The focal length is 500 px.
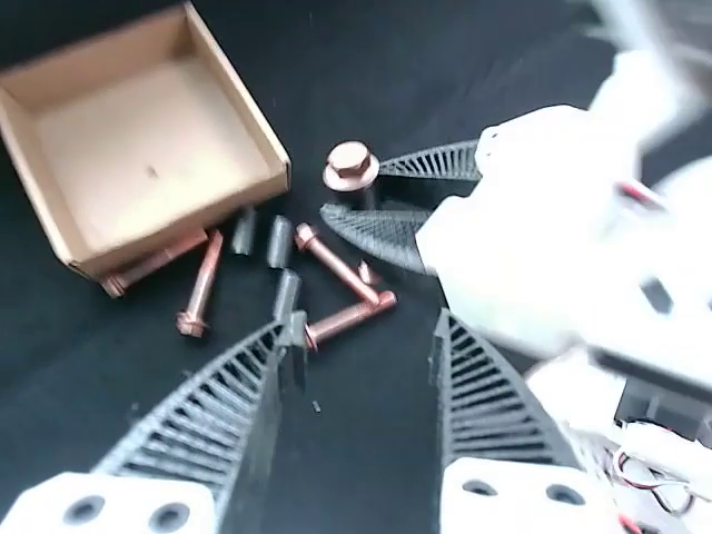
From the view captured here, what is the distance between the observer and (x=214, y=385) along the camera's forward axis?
0.109 metres

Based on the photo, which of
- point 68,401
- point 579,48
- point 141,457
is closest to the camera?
point 141,457

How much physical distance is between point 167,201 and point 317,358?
0.547ft

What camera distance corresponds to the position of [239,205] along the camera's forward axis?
37.3cm

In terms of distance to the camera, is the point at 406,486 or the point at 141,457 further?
the point at 406,486

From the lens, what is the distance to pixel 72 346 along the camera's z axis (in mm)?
346

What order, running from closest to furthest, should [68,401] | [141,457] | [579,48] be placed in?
1. [141,457]
2. [68,401]
3. [579,48]

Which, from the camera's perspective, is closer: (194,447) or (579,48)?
(194,447)

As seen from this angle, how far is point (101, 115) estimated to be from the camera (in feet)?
1.346

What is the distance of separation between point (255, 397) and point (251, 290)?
0.895ft

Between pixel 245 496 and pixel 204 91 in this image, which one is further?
pixel 204 91

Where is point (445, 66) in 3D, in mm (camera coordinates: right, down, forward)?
(94, -181, 475)

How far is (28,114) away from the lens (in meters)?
0.395

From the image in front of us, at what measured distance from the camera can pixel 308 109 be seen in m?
0.442

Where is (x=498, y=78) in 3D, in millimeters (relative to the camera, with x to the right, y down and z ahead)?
(144, -170, 475)

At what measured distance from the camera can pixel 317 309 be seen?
0.370 meters

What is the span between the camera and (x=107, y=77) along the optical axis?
412 mm

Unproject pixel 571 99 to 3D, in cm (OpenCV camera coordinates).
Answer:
(21.0, -14.9, 47.3)

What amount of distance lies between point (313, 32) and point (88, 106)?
20.8 cm

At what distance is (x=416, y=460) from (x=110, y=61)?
382 millimetres

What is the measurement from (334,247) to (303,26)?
9.03 inches

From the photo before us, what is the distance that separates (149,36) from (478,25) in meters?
0.306

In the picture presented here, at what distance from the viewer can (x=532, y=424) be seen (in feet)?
0.297
